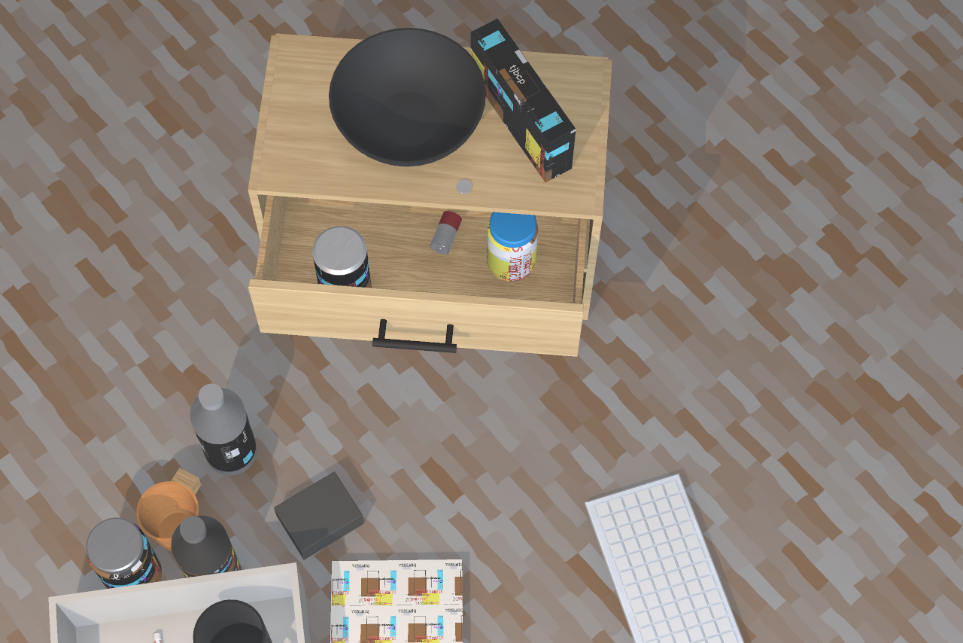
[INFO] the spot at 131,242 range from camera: 2.47 m
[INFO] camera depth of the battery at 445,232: 2.27 m
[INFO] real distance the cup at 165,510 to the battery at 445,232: 0.51 m
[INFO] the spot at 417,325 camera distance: 2.18 m
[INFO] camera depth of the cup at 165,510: 2.29 m
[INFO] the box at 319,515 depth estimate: 2.27 m
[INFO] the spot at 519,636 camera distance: 2.25 m
